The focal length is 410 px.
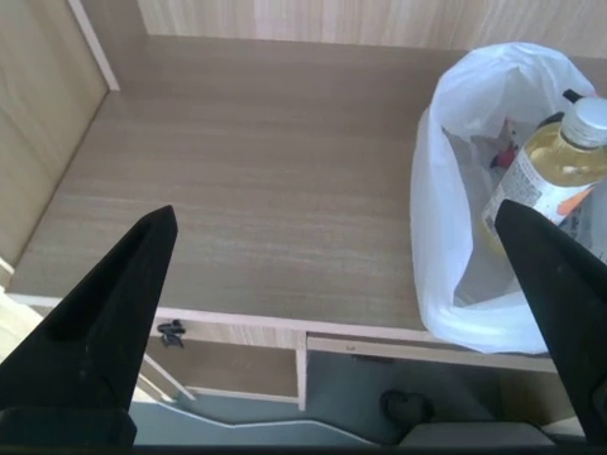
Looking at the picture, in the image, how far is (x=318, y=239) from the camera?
453 millimetres

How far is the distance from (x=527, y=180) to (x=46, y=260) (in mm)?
480

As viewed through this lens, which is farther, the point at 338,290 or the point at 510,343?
the point at 338,290

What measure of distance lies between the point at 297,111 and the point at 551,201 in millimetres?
328

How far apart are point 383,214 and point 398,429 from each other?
0.718 m

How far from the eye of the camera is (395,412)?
0.990 metres

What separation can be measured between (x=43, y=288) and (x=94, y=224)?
8.4cm

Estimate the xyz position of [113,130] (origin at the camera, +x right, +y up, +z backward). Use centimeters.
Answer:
(-24.8, 12.6, -53.8)

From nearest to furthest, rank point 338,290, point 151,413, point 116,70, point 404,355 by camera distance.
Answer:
1. point 338,290
2. point 404,355
3. point 116,70
4. point 151,413

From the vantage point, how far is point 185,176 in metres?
0.498

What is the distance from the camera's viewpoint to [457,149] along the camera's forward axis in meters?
0.522

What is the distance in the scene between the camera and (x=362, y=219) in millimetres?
470

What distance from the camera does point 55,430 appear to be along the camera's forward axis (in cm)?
6.5

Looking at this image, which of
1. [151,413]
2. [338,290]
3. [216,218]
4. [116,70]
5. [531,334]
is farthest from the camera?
[151,413]

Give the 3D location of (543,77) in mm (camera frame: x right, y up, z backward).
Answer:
(260, 163, -458)

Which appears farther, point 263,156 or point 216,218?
point 263,156

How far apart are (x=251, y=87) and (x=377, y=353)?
1.303 ft

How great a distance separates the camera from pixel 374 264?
438 mm

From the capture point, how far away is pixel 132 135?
53.3cm

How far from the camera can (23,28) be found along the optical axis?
0.421 m

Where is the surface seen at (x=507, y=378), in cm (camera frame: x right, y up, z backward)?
(48.3, -35.8, -98.6)

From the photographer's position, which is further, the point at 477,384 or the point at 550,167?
the point at 477,384

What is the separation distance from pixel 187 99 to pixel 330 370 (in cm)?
75.4
